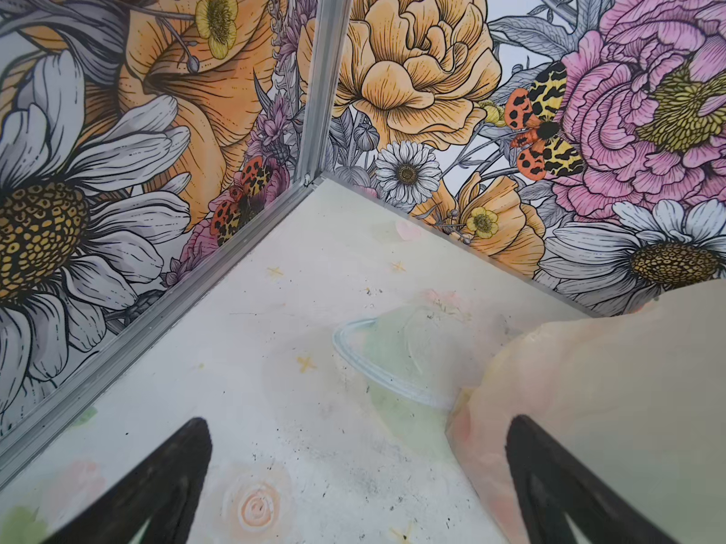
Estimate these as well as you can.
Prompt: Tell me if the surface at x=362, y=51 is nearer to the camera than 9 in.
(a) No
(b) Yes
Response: (a)

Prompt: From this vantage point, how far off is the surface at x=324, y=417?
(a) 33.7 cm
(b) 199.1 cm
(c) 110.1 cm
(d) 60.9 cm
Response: (a)

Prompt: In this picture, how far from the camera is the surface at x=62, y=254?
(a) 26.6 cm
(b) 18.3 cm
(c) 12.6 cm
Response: (a)

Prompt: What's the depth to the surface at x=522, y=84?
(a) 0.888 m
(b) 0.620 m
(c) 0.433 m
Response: (c)

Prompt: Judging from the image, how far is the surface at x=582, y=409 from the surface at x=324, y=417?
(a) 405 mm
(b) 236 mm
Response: (b)

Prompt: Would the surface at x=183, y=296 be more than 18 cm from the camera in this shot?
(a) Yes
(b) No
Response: (a)

